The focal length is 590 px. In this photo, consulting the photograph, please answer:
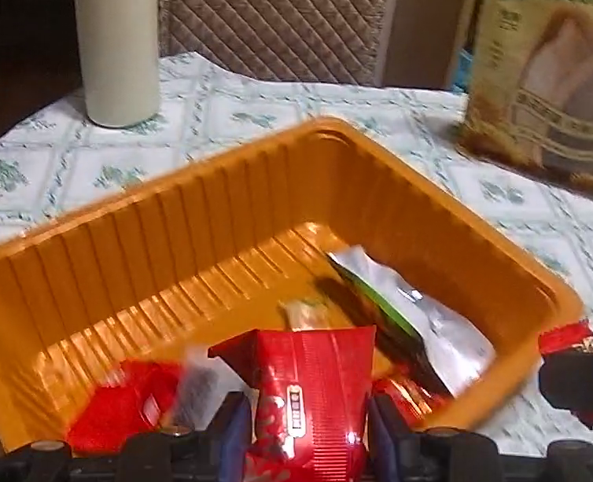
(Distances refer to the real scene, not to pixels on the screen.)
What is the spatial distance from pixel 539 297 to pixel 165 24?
37.35 inches

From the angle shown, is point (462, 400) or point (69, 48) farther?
point (69, 48)

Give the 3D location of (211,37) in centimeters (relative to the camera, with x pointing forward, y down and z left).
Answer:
(107.4, -39.2, 16.5)

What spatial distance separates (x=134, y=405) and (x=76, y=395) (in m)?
0.053

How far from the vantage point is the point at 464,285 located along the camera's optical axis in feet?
1.087

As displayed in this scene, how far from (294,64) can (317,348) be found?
1.036 meters

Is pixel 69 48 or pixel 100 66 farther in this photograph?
pixel 69 48

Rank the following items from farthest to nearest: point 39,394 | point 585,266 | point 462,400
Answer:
point 585,266 → point 39,394 → point 462,400

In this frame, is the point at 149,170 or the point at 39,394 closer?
the point at 39,394

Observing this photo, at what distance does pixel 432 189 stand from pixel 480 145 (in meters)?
0.173

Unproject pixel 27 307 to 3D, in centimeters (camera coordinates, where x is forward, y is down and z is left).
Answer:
(29.1, 3.4, 14.5)

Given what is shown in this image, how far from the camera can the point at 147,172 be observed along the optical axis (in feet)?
1.399

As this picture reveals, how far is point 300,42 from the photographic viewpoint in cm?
109.4

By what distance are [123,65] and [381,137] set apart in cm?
22.5

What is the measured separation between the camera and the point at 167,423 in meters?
0.267

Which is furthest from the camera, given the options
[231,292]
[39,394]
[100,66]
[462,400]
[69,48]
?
[69,48]

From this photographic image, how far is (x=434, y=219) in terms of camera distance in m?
0.339

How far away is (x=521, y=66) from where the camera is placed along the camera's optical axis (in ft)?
1.358

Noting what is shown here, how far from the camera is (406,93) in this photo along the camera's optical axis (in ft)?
1.850

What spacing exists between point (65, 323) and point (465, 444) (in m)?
0.266

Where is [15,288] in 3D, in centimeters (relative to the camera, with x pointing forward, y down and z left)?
(28.3, 2.4, 14.8)

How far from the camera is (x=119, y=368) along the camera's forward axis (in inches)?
11.97

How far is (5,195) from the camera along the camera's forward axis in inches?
15.81
